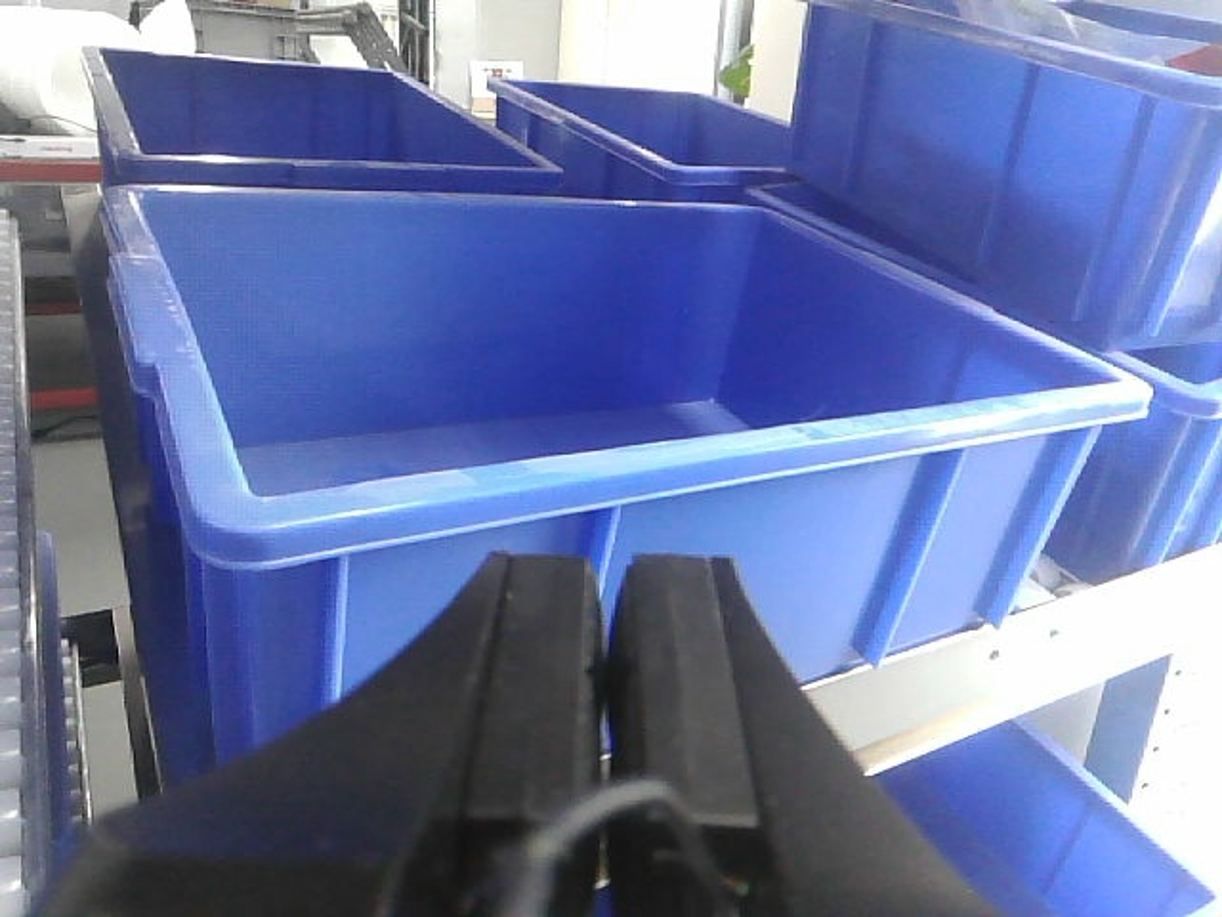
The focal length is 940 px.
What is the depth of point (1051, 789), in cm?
89.6
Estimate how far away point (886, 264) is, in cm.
62.6
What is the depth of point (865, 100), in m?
0.782
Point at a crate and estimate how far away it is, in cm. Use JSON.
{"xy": [197, 119], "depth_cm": 105.8}
